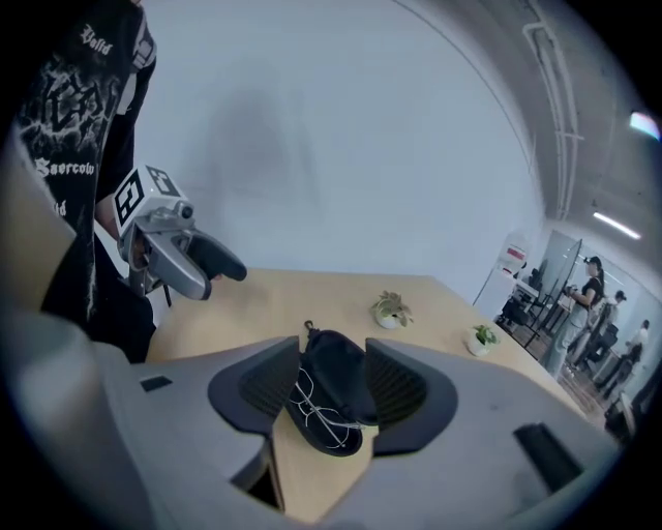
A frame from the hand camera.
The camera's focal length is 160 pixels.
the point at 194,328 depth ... 8.7 in
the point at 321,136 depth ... 16.6 in
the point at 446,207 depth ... 27.1 in
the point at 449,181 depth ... 24.9 in
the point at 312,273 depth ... 20.7 in
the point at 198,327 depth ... 8.8 in
